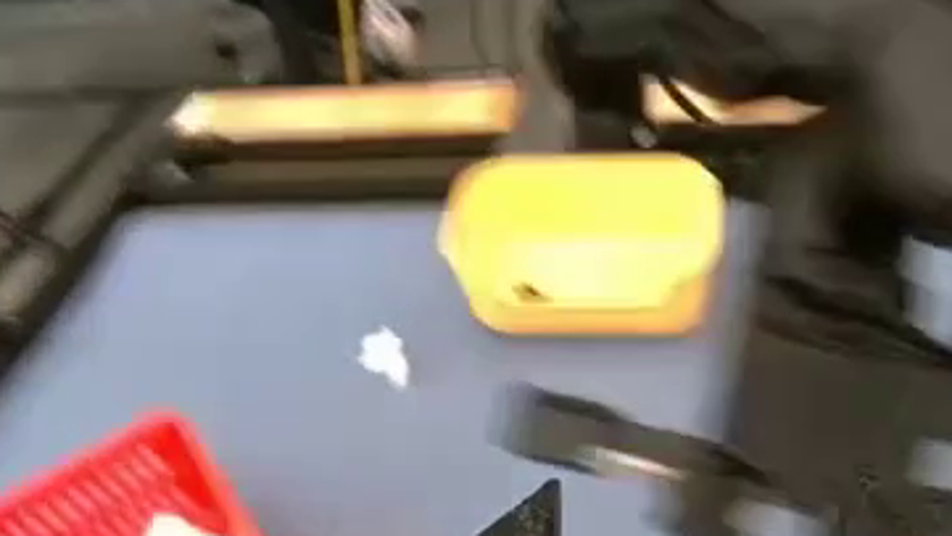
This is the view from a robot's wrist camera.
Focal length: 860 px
| the small white ghost seen at (381, 357) lateral side | left |
